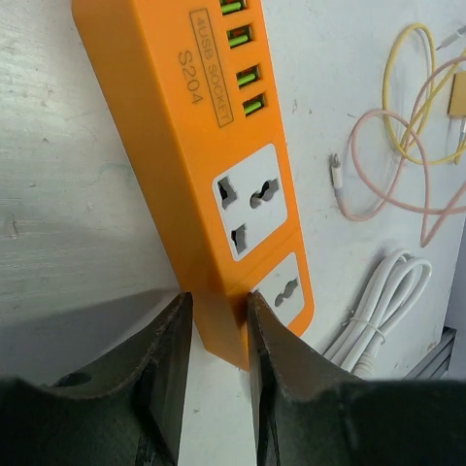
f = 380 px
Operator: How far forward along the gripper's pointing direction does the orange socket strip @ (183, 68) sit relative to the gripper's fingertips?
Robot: 1.0 inches
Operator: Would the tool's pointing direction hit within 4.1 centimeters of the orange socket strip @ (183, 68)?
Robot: No
